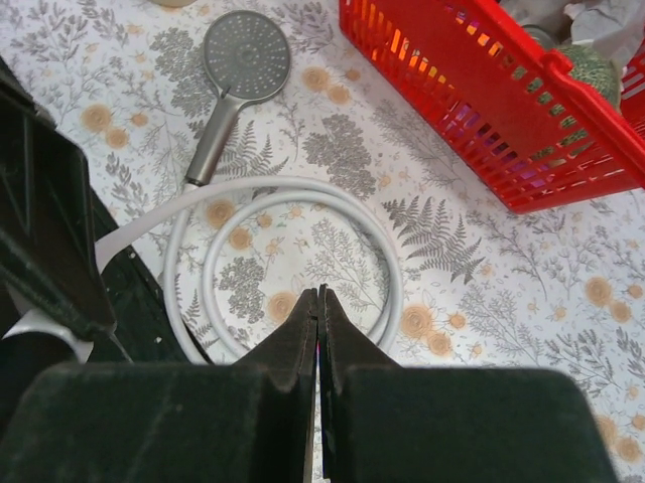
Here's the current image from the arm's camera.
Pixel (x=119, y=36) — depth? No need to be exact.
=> Around 55cm.
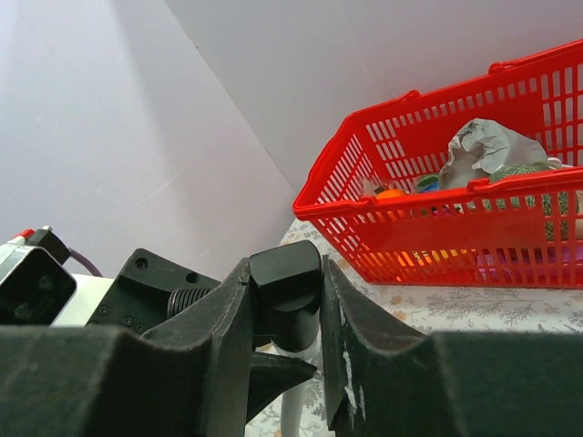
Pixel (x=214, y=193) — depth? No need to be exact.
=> Around 92cm.
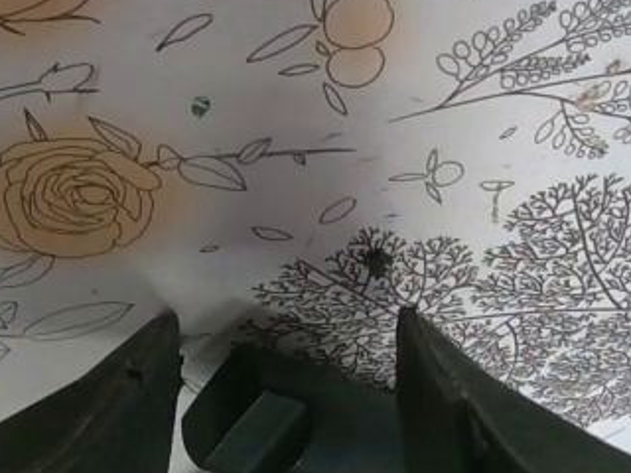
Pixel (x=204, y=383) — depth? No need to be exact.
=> Around 17cm.
